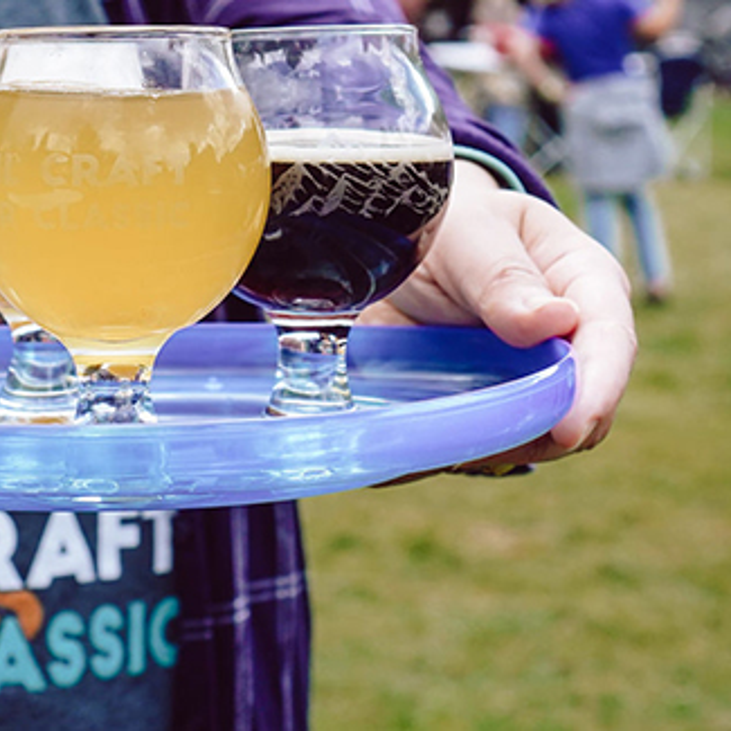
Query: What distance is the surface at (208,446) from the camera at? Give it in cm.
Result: Roughly 68.1 centimeters.
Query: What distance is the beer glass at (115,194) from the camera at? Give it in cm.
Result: Roughly 70.5 centimeters.
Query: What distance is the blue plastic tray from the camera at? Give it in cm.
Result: Roughly 67.8 centimeters.
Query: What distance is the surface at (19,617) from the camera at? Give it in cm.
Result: Roughly 98.7 centimeters.
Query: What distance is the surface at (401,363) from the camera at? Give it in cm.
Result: Roughly 88.6 centimeters.
